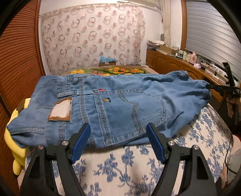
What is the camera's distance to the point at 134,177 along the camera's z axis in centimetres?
11.5

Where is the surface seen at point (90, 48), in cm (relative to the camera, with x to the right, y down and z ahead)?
(-57.0, -106.1, 163.3)

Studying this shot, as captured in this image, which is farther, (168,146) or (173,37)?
(173,37)

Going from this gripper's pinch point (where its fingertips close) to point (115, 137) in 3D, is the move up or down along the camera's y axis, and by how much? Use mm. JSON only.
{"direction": "down", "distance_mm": 33}

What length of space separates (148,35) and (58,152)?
2.435 metres

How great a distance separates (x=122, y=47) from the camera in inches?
70.03

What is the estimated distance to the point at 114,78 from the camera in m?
0.280

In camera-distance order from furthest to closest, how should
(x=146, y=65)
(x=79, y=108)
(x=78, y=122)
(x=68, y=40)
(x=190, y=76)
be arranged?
1. (x=146, y=65)
2. (x=68, y=40)
3. (x=190, y=76)
4. (x=79, y=108)
5. (x=78, y=122)

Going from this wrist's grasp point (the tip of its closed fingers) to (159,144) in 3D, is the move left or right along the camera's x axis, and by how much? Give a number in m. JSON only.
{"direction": "right", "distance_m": 0.038}

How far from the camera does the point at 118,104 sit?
0.699ft

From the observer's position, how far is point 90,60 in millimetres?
1776

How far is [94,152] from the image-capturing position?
15.4cm

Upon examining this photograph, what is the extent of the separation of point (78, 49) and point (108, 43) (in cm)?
61.9

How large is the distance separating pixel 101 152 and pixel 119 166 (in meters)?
0.043

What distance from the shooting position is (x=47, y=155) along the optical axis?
0.052 metres

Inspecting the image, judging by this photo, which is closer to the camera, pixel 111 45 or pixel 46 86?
pixel 46 86

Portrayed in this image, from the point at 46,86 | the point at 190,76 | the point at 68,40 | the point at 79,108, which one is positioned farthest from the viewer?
the point at 68,40

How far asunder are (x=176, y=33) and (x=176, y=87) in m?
1.962

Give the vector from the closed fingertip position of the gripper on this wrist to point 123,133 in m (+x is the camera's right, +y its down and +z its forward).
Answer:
(0.011, 0.027, 0.040)

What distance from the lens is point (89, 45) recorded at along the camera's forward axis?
1581 millimetres

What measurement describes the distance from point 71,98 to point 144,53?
226.2 cm

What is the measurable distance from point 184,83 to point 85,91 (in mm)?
435

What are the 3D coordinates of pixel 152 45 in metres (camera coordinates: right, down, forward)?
(0.776, -1.250, 1.710)

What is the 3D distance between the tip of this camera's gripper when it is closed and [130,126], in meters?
0.057

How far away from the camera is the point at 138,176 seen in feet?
0.381

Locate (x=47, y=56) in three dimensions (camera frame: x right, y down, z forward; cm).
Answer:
(-147.2, -94.5, 136.6)

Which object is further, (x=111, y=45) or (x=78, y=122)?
(x=111, y=45)
